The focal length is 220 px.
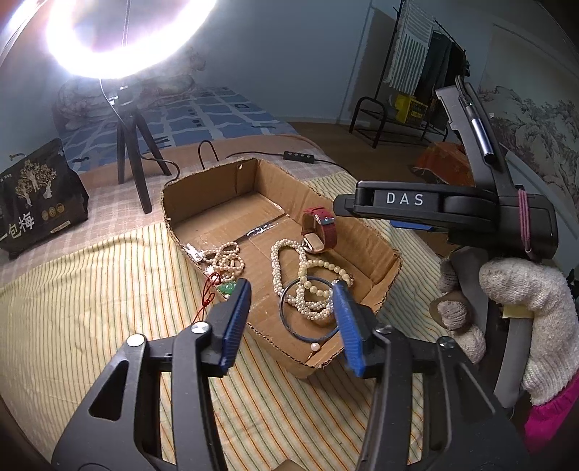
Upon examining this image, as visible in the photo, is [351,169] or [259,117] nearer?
[259,117]

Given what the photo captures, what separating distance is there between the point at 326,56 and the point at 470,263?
202.7cm

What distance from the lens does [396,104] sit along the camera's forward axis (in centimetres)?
172.7

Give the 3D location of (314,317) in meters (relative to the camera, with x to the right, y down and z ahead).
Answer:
(0.025, 0.089, 0.210)

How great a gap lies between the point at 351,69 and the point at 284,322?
221.1 cm

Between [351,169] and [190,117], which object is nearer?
[190,117]

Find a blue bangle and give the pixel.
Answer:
(288, 328)

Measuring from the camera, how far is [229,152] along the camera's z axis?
1.555 ft

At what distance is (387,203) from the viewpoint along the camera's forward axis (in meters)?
0.11

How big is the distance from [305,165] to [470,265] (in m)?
0.41

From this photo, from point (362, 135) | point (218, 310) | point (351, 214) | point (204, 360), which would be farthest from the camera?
point (362, 135)

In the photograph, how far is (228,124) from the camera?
661 millimetres

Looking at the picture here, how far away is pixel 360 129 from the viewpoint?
1.95 meters

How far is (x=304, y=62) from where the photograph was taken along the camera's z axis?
1.45m

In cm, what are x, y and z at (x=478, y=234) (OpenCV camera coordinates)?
(9.7, 0.3, 8.4)

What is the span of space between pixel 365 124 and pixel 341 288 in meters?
2.43

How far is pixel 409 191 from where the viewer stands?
0.340ft

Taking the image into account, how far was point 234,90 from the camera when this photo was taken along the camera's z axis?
1387 mm
